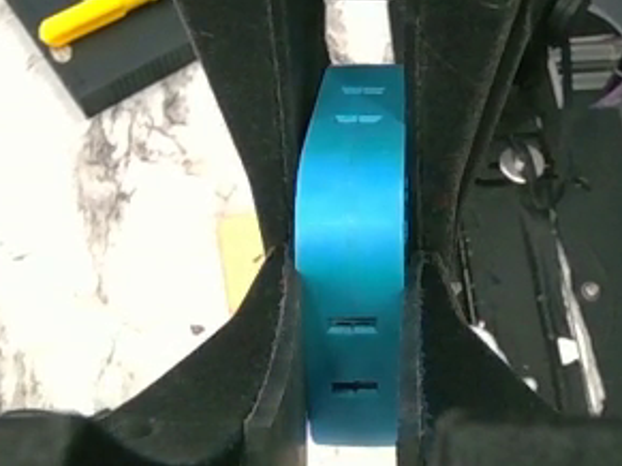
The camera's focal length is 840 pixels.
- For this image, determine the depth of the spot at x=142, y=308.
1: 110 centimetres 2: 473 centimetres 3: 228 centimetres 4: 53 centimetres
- 4: 53 centimetres
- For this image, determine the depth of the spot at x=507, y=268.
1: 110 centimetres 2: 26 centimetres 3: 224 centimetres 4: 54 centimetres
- 4: 54 centimetres
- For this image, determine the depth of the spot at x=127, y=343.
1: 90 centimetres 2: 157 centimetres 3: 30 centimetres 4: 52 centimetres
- 4: 52 centimetres
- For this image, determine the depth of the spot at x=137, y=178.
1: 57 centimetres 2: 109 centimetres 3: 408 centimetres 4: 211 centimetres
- 1: 57 centimetres
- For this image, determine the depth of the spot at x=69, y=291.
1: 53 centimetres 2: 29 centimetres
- 1: 53 centimetres
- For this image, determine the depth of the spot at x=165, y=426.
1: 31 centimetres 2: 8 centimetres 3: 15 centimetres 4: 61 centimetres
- 2: 8 centimetres
